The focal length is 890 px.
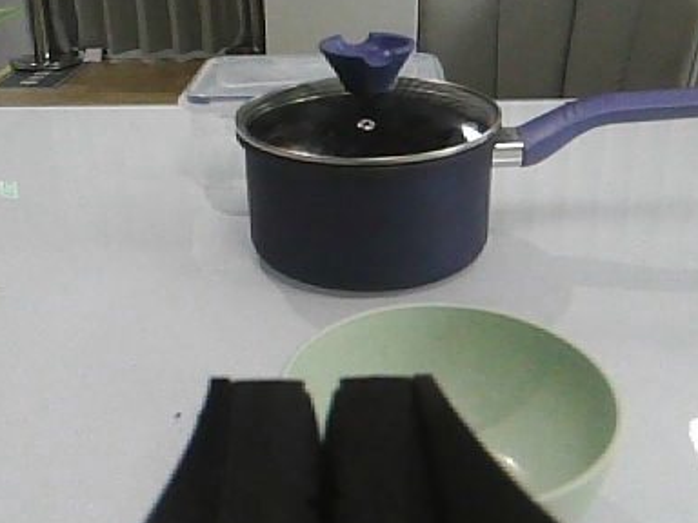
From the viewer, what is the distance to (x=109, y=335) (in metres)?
0.517

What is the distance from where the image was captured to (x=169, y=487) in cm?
9.2

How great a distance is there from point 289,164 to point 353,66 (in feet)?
0.279

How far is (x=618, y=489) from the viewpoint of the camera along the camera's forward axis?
0.404m

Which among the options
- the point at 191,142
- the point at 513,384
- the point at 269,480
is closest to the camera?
the point at 269,480

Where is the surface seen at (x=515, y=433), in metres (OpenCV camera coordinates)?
(0.074, 0.077, 0.414)

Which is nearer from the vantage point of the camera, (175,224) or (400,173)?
(400,173)

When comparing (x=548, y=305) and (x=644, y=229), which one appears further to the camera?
(x=644, y=229)

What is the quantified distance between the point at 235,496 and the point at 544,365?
334 mm

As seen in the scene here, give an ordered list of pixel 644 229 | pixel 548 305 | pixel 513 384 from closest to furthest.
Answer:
pixel 513 384 → pixel 548 305 → pixel 644 229

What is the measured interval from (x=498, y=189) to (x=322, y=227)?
0.220 meters

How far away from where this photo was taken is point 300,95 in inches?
23.88

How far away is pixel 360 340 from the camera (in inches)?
16.58

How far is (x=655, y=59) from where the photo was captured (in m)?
1.462

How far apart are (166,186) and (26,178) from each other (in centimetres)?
12.3

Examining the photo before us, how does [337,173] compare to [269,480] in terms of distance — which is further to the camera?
[337,173]

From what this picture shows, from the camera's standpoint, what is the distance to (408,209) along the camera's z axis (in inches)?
20.76

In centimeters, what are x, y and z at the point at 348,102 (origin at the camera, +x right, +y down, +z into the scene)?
(-0.1, -10.5, 58.5)

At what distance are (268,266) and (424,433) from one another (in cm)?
49.4

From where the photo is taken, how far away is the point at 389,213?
52.6cm

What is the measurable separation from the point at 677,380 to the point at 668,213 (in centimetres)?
21.9

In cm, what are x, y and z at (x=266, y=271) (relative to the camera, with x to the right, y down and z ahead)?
(-5.4, 0.7, 58.5)

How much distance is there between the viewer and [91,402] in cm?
45.7
